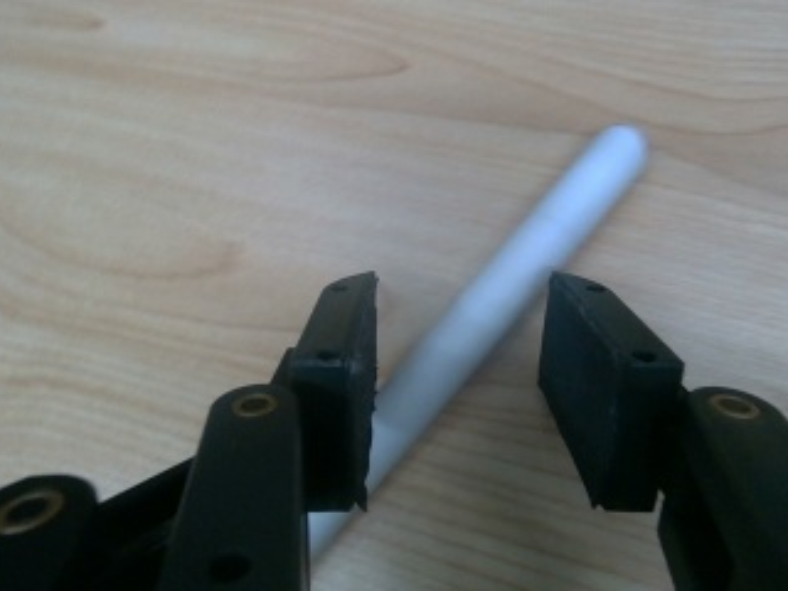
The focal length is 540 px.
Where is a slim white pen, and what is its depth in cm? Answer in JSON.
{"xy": [528, 259], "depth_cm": 11.0}
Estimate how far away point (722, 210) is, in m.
0.118
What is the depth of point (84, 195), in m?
0.145
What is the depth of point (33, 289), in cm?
13.9
